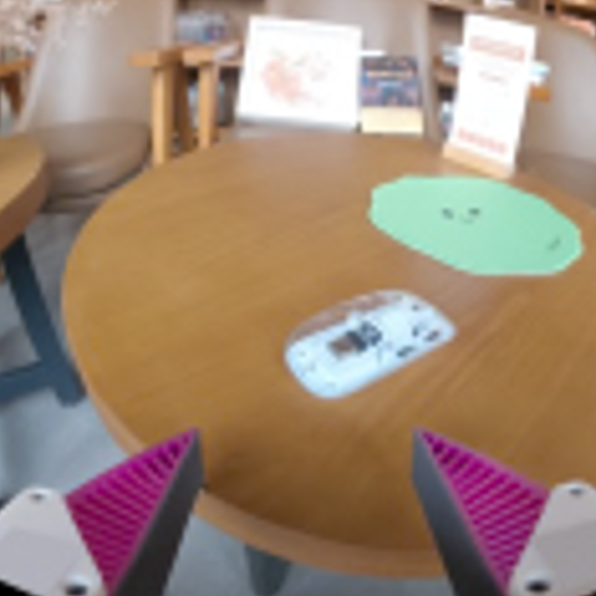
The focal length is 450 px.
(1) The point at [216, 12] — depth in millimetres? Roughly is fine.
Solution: 1921 mm
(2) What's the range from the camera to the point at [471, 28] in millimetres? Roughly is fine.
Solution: 488 mm
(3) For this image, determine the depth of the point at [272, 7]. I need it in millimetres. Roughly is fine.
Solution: 1022 mm
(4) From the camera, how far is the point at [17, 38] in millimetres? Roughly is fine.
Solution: 389 mm
